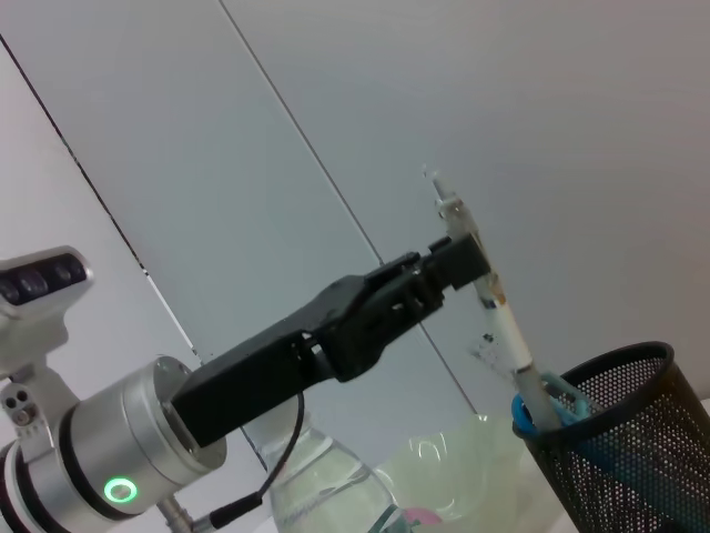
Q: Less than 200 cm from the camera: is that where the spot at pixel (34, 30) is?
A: yes
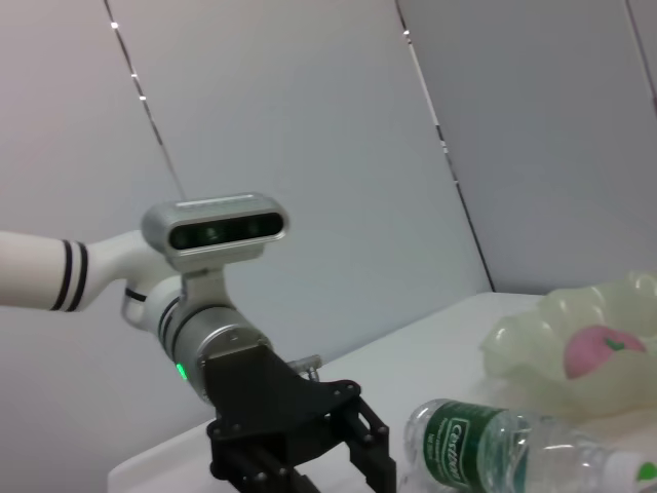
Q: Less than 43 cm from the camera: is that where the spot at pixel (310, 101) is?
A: no
